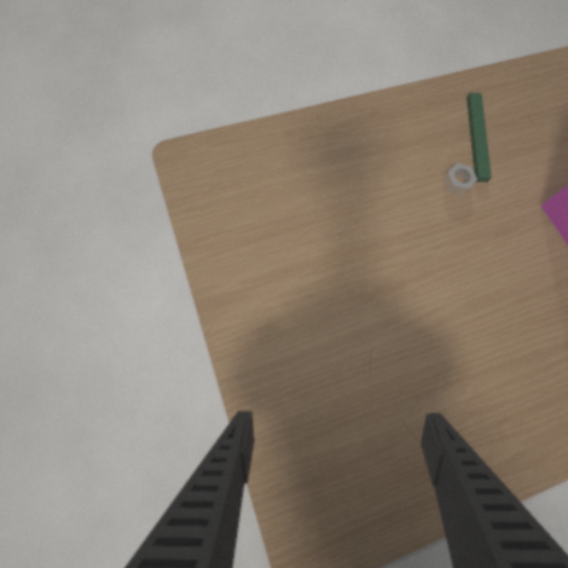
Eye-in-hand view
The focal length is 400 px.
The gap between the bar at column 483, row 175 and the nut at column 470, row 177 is 0.4 cm.
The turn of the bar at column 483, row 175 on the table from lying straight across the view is 87°.
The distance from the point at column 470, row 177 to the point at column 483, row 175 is 1.1 cm.
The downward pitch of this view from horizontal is 73°.
